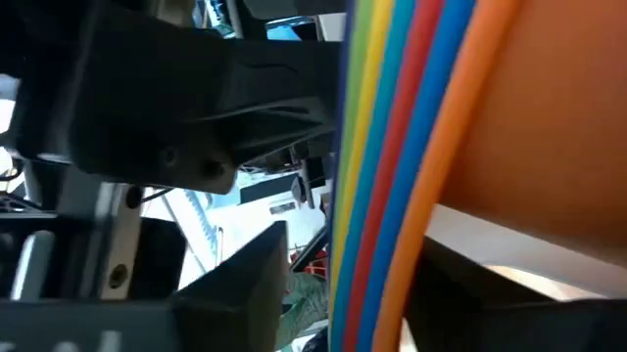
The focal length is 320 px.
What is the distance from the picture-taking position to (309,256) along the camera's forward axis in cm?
60.0

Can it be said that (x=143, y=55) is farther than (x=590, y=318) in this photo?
Yes

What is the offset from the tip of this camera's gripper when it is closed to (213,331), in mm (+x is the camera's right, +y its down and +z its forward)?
(-23, 2, -67)

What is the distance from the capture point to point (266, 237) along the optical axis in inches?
3.49

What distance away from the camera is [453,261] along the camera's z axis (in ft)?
0.243

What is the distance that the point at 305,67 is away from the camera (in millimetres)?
100

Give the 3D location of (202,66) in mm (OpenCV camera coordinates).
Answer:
(-32, -33, 95)

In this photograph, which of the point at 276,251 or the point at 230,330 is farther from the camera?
the point at 276,251

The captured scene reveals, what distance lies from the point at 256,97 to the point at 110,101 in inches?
1.55

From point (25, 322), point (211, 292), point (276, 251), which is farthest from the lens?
point (276, 251)

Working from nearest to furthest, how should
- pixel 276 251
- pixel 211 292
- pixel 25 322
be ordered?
pixel 25 322
pixel 211 292
pixel 276 251

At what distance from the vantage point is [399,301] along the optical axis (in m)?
0.069

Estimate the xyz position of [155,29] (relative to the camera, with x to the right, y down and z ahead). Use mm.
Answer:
(-42, -41, 86)

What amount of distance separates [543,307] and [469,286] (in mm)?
18

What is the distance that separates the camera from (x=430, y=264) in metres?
0.077

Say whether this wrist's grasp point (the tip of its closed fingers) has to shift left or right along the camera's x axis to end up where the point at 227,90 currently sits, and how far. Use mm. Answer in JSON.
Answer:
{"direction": "left", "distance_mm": 36}

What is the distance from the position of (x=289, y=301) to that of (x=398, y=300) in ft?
1.733

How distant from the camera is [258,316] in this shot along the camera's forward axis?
6.5cm

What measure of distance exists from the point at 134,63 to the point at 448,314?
99 mm

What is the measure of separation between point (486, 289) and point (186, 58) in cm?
9.5

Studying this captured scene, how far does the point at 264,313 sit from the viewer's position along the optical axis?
7.0 centimetres

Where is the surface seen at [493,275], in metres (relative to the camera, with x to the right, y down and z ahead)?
(0.039, 0.021, 0.067)

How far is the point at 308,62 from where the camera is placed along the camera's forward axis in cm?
10.0

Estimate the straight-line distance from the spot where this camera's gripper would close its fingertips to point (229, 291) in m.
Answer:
0.056

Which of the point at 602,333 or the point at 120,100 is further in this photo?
the point at 120,100

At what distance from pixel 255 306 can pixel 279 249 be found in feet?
0.077
